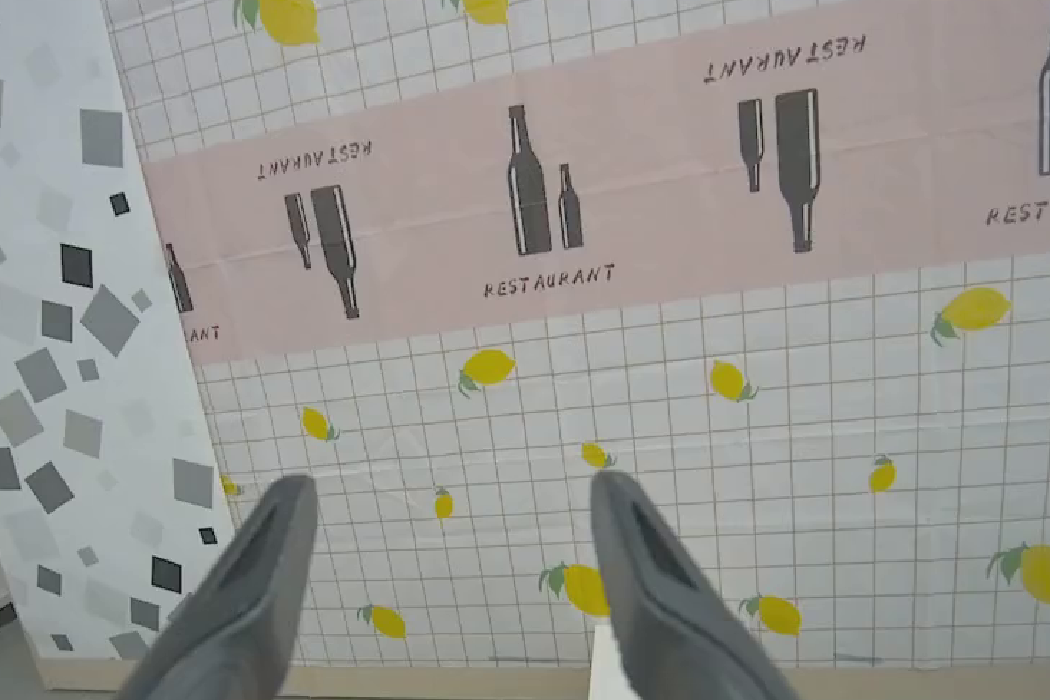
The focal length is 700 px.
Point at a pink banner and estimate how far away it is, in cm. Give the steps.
Location: (914, 129)
Edges: (651, 44), (693, 294)
Apparent size = √((693 - 651)² + (294 - 44)²) = 254 px
Real size ≈ 29.4 cm
Depth = focal length · real size / apparent size = 700 · 29.4 / 254 = 81.0 cm
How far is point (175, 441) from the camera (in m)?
1.127
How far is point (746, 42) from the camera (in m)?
0.774
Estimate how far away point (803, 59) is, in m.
0.767
